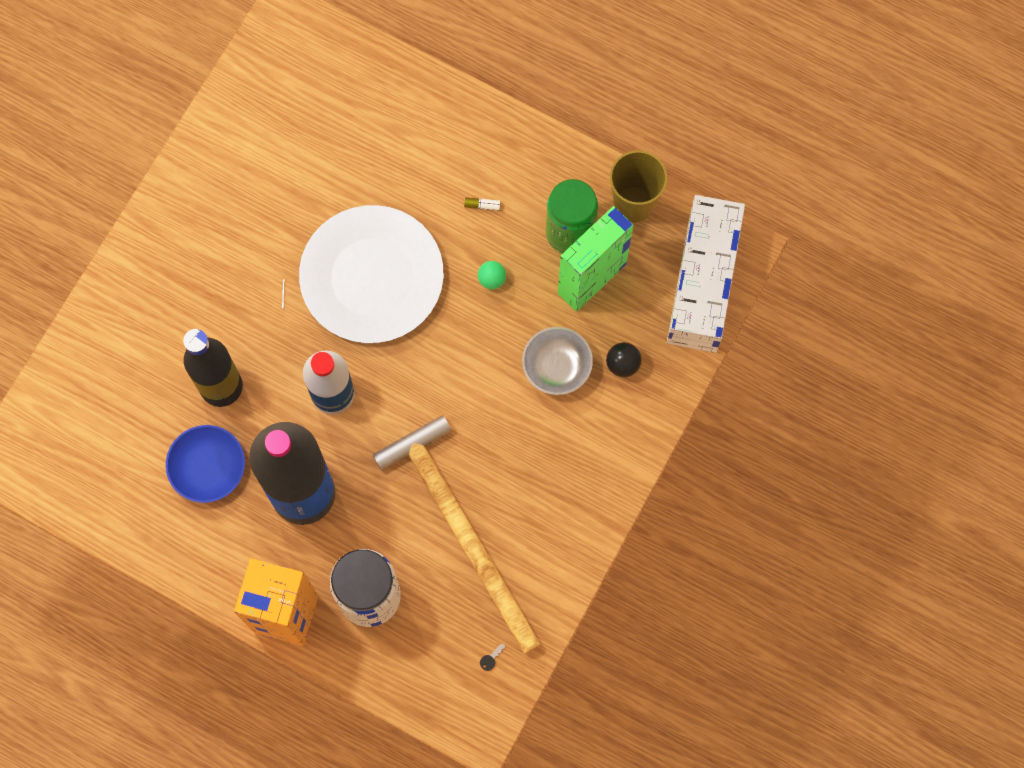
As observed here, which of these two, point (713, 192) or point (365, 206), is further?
point (713, 192)

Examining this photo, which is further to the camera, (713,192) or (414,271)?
(713,192)

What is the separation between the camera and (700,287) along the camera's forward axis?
270.3 centimetres

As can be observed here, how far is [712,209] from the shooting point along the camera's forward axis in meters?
2.731

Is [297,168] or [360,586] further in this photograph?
[297,168]

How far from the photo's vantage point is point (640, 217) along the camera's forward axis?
2779 mm

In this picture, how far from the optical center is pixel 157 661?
332.6 cm

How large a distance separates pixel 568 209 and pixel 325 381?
400 mm

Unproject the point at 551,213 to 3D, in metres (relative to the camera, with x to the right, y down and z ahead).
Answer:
(0.053, -0.230, 2.683)

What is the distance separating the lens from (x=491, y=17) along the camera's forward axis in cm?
362.1

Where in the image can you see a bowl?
(205, 463)

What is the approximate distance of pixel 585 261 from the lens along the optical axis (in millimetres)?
2612

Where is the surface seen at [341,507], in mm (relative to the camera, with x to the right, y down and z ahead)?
(-232, 168, 2703)

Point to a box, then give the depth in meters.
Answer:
(706, 274), 2.708 meters

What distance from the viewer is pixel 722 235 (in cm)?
272.2

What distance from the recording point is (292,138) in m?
2.837

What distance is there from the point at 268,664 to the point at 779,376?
3.292 feet

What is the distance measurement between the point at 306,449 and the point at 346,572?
18.3 centimetres

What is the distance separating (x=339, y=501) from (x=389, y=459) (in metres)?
0.090
